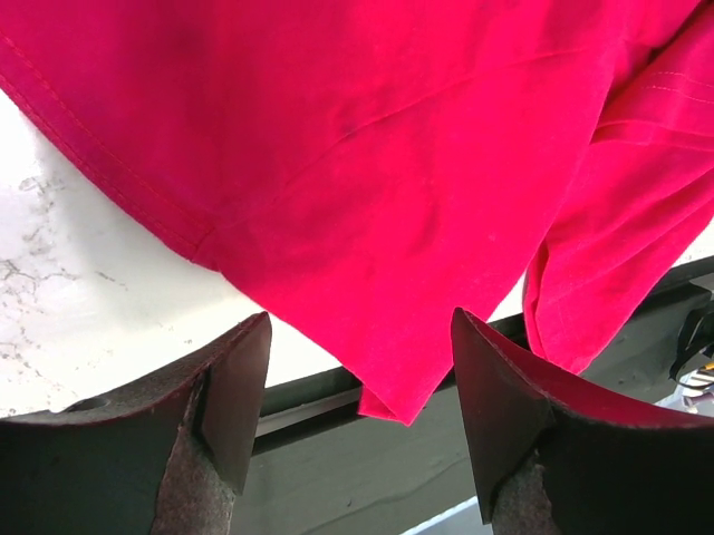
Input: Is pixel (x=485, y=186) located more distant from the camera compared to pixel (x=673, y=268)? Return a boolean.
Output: false
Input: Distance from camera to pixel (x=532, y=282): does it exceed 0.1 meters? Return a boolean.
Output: true
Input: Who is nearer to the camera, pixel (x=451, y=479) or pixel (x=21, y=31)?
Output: pixel (x=21, y=31)
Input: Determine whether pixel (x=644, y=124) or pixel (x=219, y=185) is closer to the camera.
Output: pixel (x=219, y=185)
